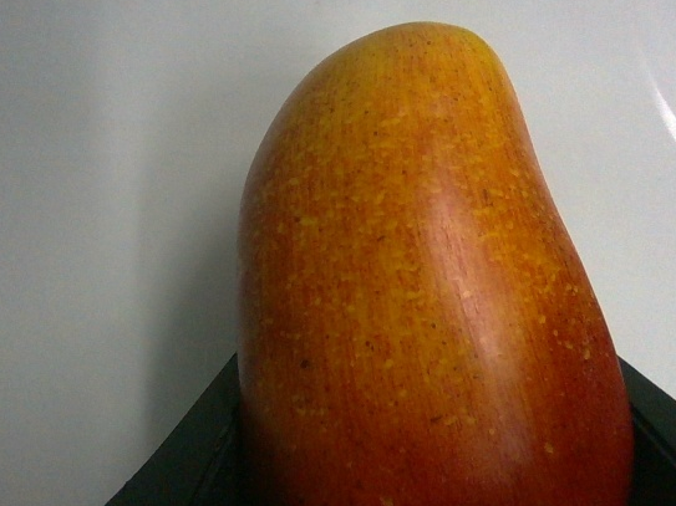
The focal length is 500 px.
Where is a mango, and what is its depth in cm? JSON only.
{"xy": [421, 306], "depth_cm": 5.9}
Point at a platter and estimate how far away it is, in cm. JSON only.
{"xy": [86, 118], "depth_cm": 12.2}
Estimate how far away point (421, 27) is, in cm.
7.9
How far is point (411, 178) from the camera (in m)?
0.06
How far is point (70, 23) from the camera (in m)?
0.13
